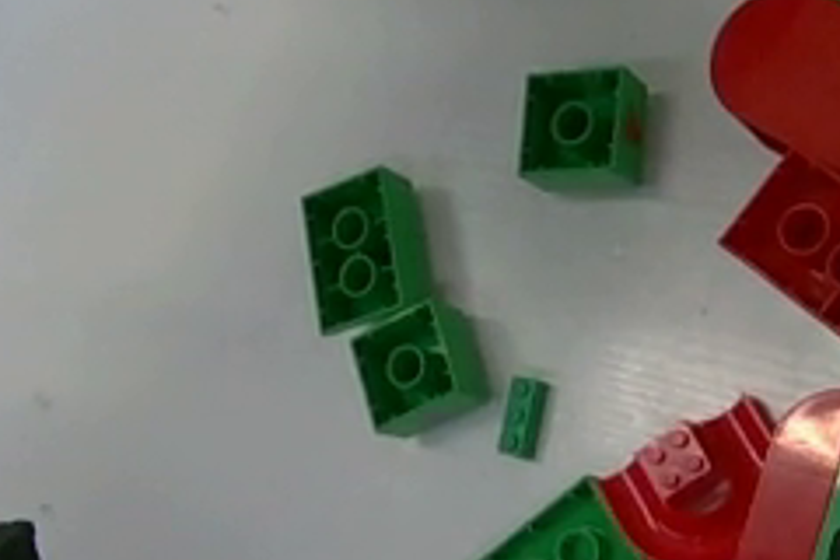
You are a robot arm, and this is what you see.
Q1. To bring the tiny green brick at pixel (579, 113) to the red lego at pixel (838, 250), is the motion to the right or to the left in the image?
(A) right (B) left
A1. (A)

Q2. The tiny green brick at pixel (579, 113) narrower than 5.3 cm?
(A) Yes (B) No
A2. (A)

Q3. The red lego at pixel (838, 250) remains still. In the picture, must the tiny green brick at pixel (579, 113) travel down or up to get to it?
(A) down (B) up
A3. (A)

